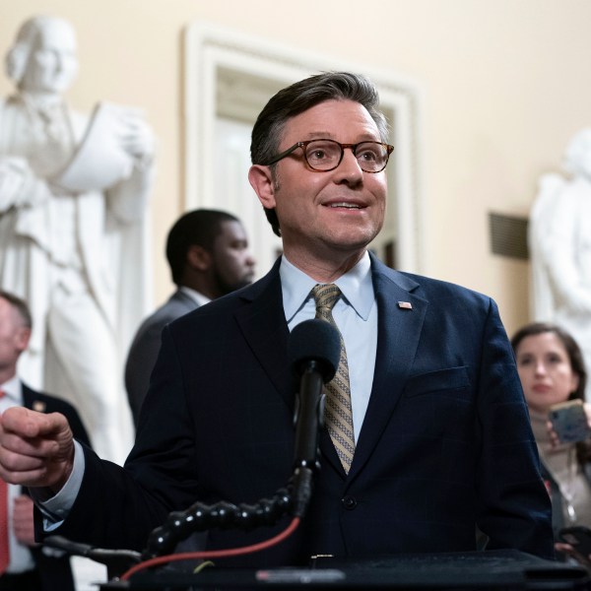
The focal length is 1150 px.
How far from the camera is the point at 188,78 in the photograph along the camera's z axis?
7410mm

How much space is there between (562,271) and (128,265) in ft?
10.7

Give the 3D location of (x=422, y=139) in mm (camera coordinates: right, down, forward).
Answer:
(931, -1148, 8445)

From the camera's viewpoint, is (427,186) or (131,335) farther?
(427,186)

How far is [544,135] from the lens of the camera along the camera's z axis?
914cm

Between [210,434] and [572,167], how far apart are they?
22.9 feet

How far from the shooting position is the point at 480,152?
8.82m

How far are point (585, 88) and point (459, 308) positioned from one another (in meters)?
7.88

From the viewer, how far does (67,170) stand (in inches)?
234

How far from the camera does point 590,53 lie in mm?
9602

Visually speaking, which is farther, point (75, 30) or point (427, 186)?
point (427, 186)

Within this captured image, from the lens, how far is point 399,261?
324 inches

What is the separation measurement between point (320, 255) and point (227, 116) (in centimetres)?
614

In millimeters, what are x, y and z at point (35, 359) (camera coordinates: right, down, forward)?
(-1316, 322, 5820)

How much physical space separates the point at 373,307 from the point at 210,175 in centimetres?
532

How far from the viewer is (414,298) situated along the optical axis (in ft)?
6.97

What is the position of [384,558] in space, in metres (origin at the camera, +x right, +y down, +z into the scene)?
(0.11, 0.33, 1.43)

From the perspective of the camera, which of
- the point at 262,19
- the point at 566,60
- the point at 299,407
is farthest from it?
the point at 566,60

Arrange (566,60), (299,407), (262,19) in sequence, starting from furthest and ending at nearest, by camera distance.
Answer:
(566,60) → (262,19) → (299,407)

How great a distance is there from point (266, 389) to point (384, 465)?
265mm

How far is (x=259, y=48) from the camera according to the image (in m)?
7.79

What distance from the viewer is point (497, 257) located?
8.71 meters

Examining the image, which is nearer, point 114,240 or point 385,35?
point 114,240
